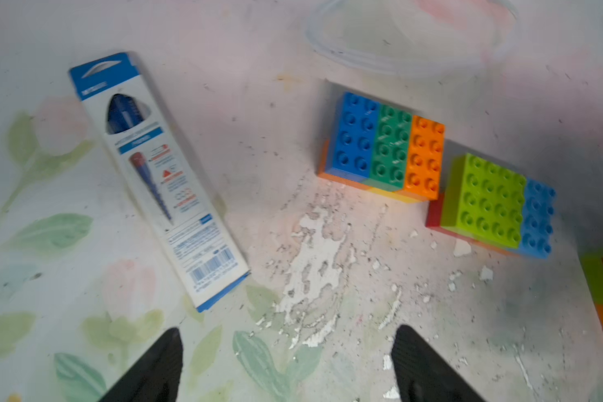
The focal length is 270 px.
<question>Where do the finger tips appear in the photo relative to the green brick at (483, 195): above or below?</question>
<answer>below</answer>
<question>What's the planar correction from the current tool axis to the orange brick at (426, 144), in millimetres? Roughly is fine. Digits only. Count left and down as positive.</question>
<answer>[-122, 0]</answer>
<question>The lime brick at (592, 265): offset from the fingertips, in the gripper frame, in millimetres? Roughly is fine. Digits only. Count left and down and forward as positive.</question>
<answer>[-331, 128, 162]</answer>
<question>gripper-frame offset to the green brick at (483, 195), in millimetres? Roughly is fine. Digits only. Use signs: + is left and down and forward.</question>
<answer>[-174, 38, 147]</answer>
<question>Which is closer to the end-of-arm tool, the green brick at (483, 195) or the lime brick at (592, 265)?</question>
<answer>green brick</answer>
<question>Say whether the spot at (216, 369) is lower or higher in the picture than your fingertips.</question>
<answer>lower</answer>
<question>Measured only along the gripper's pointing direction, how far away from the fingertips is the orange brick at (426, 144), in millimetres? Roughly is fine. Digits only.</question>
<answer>165</answer>
